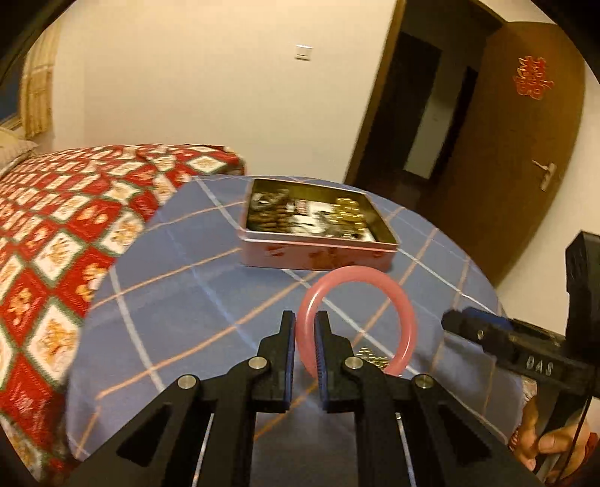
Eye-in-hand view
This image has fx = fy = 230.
What's the z-distance of the point at (283, 88) from the camera? -> Approximately 1.10 m
How far from the camera would you say the point at (472, 196) is? -> Approximately 1.18 m
Quick one: depth of the point at (191, 188)? -> Approximately 0.34 m
need distance the point at (372, 128) to the point at (398, 87) -> Approximately 0.70 m
